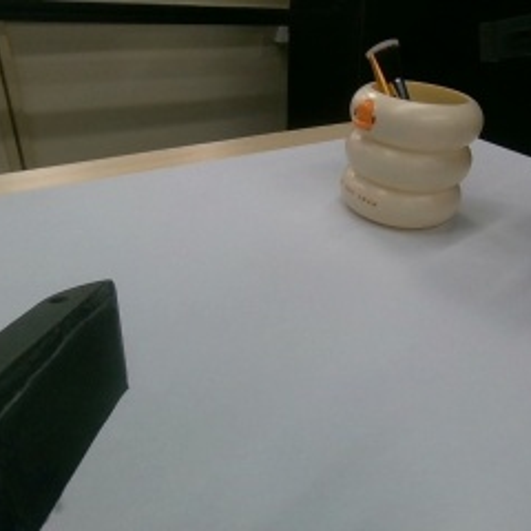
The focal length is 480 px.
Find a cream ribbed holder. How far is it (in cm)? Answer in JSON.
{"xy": [412, 136], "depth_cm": 34.1}
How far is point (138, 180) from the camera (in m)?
0.421
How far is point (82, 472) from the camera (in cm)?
18.4
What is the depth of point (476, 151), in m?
0.584
